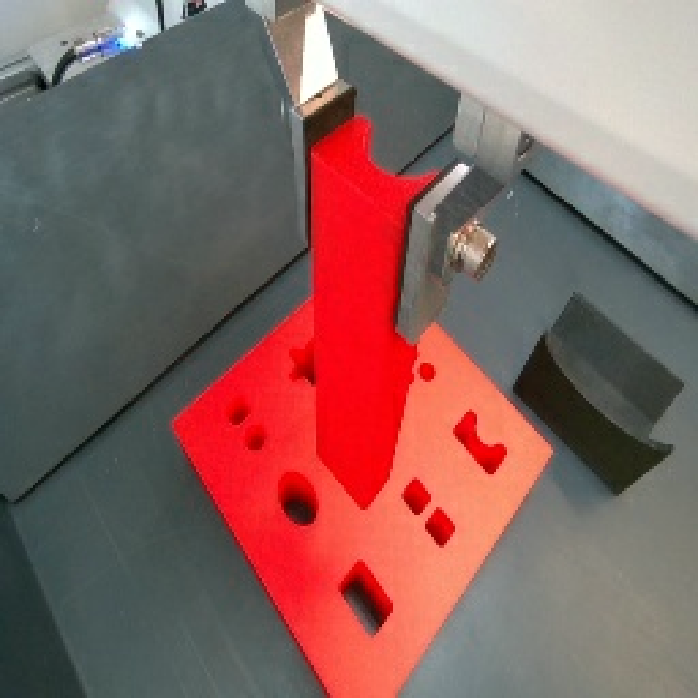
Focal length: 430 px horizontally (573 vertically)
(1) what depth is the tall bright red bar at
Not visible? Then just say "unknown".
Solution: The camera is 158 millimetres from the tall bright red bar.
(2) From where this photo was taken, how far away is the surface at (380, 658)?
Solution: The surface at (380, 658) sits about 283 millimetres away.
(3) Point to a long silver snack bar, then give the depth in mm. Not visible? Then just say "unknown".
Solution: unknown
